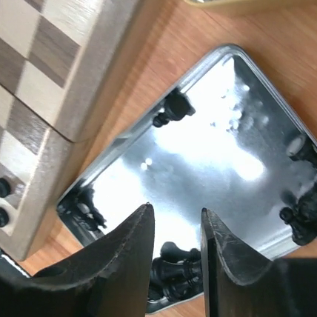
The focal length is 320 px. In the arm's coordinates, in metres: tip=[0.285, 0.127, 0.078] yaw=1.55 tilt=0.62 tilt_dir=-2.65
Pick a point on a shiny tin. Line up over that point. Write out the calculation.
Shiny tin: pixel (211, 146)
Going straight down, the gripper lands at: (212, 170)
Error right in the picture ≈ 0.000 m
Error up in the picture ≈ 0.016 m
Picture right, in the arm's axes = (cos(yaw), sin(yaw)) = (cos(1.55), sin(1.55)) = (0.021, 1.000)
Picture up, in the arm's axes = (-sin(yaw), cos(yaw)) = (-1.000, 0.021)
Move = error right × picture right + error up × picture up = 0.000 × (0.021, 1.000) + 0.016 × (-1.000, 0.021) = (-0.016, 0.000) m
Goal = tip + move = (0.285, 0.127) + (-0.016, 0.000) = (0.269, 0.127) m
Distance to move = √((-0.016)² + 0.000²) = 0.016 m
Lined up before the move (within 0.02 m)? 0.016 < 0.02, so yes
